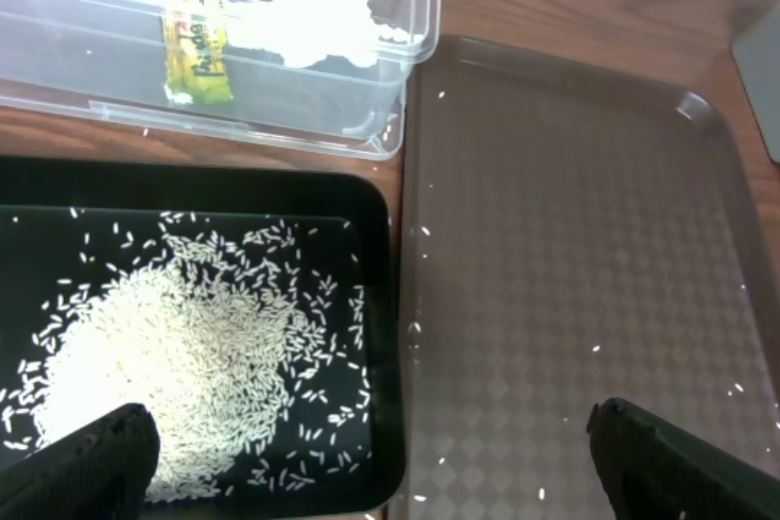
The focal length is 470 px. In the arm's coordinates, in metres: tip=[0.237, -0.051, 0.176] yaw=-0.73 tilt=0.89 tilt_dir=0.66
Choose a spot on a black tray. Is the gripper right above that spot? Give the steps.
Black tray: pixel (6, 187)
Where the gripper would land: (296, 452)
Gap right in the picture ≈ -0.179 m
Gap up in the picture ≈ 0.138 m
Picture right, in the arm's axes = (cos(yaw), sin(yaw)) = (cos(-0.73), sin(-0.73)) = (0.745, -0.667)
Picture up, in the arm's axes = (-sin(yaw), cos(yaw)) = (0.667, 0.745)
Move = gap right × picture right + gap up × picture up = -0.179 × (0.745, -0.667) + 0.138 × (0.667, 0.745) = (-0.041, 0.222) m
New position = tip + move = (0.237, -0.051) + (-0.041, 0.222) = (0.196, 0.171) m
Distance to move = √((-0.041)² + 0.222²) = 0.226 m
Lined up (within 0.02 m)? 0.226 ≥ 0.02, so no
